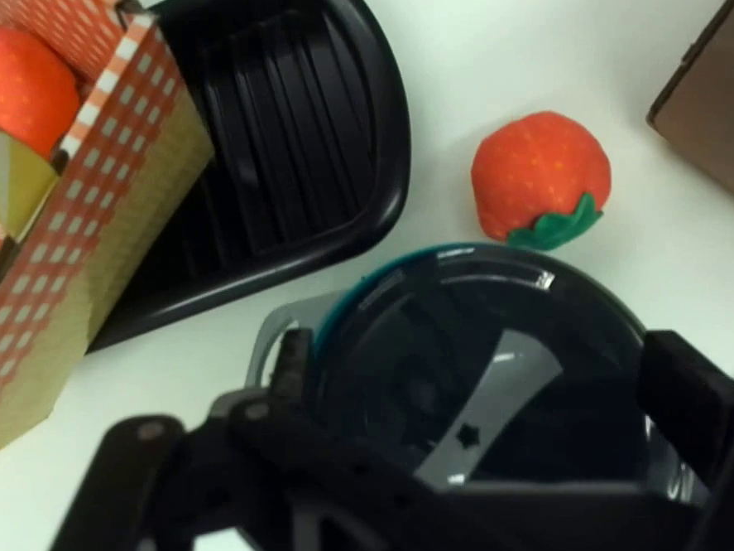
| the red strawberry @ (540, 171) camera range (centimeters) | 23.0 |
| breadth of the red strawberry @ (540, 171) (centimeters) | 5.5 |
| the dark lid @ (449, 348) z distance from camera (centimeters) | 17.9 |
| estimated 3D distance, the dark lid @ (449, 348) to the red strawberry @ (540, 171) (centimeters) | 9.0 |
